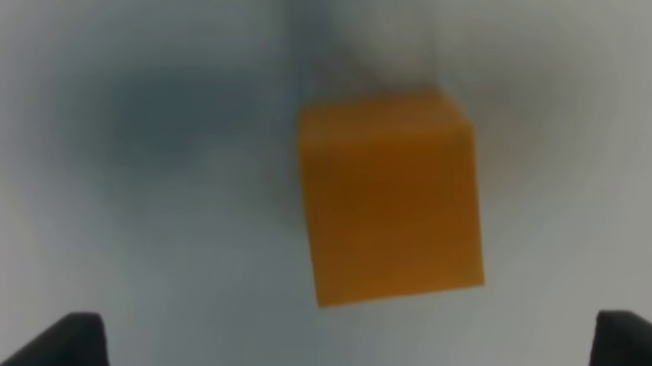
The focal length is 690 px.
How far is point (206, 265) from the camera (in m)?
0.211
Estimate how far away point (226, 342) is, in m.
0.220
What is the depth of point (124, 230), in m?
0.206
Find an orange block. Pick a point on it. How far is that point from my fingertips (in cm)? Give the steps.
Where the fingertips would meet: pixel (356, 334), depth ≈ 12.4 cm
Orange block: pixel (391, 188), depth ≈ 15.6 cm
Ahead = object depth - fingertip depth = 15.6 - 12.4 = 3.2 cm
Right of the fingertips ≈ 0.9 cm
Down from the fingertips ≈ -2.5 cm
Distance = sqrt(ahead^2 + right^2 + down^2) = sqrt(3.2^2 + 0.9^2 + (-2.5)^2) = 4.2 cm
